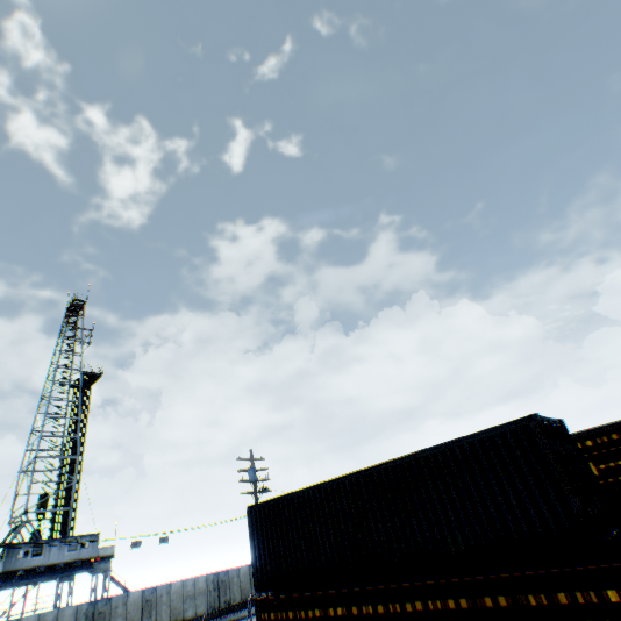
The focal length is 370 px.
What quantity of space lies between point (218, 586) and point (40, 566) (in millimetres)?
15160

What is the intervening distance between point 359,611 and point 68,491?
126ft

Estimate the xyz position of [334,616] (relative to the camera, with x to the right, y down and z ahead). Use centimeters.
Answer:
(61, 888, 1113)

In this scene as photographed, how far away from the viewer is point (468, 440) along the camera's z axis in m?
11.0

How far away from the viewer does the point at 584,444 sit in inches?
614

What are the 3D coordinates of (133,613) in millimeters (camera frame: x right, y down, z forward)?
(-14206, 24144, 29463)

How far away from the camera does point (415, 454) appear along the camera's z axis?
11.9 meters

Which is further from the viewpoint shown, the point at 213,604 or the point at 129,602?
the point at 213,604

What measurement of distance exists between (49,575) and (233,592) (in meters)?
16.7

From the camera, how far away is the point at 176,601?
3201 centimetres

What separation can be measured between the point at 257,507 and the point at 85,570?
2806 cm

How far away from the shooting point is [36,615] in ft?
83.4

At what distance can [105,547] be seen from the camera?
3400cm

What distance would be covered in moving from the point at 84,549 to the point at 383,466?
1309 inches

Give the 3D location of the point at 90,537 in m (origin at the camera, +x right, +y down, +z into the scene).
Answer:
(-19.69, 20.33, 32.45)

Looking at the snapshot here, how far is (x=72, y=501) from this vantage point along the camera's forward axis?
35745mm

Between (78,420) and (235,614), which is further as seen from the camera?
(78,420)

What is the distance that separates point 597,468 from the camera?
15.2 metres

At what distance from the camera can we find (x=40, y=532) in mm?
34693

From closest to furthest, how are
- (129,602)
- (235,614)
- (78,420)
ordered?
(129,602), (235,614), (78,420)

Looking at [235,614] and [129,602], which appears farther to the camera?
[235,614]

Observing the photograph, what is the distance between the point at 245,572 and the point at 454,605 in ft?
117

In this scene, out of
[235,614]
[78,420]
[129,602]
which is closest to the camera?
[129,602]
